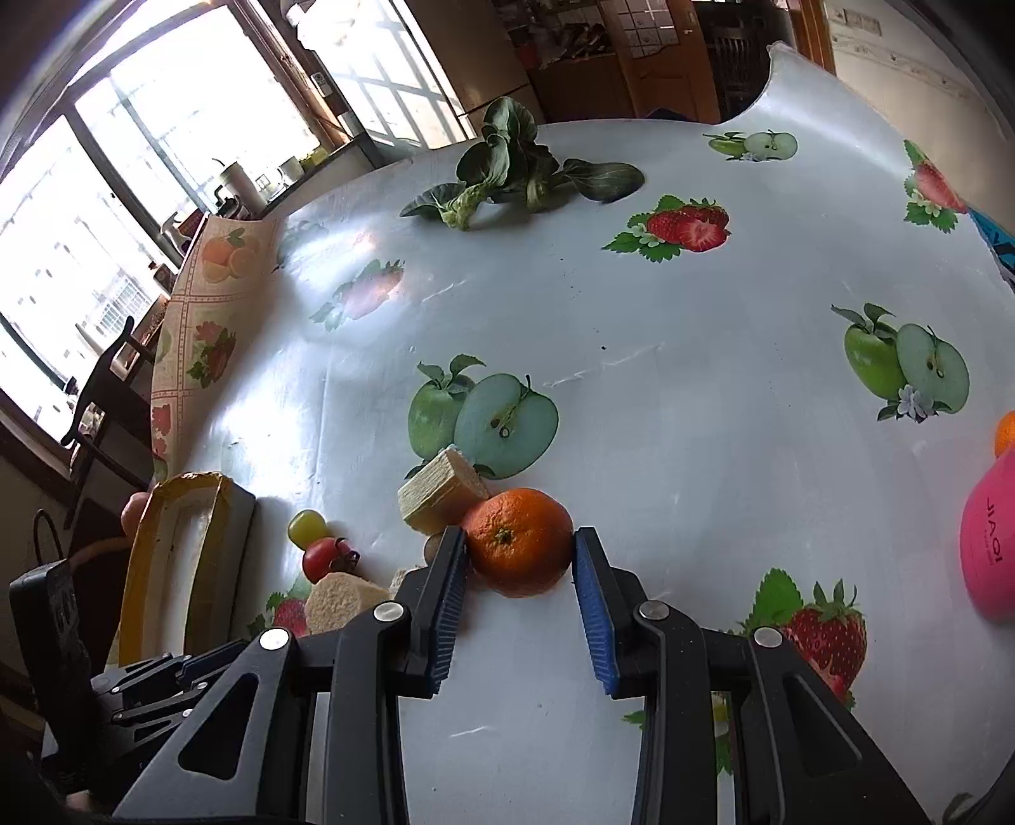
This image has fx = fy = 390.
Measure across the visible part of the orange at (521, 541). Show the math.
True size ≈ 3.4 cm
Endpoints: (505, 492), (538, 593)
Apparent size = √((538 − 505)² + (593 − 492)²) = 106 px
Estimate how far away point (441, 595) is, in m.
0.087
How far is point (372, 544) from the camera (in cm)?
20.6
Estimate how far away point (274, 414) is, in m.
0.292
